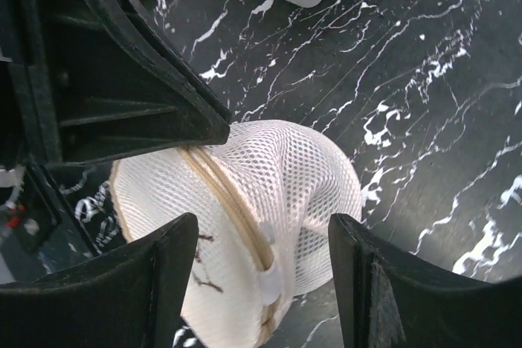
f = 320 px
The laundry bag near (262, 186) is located 3.2 cm from the end effector's fingertips.
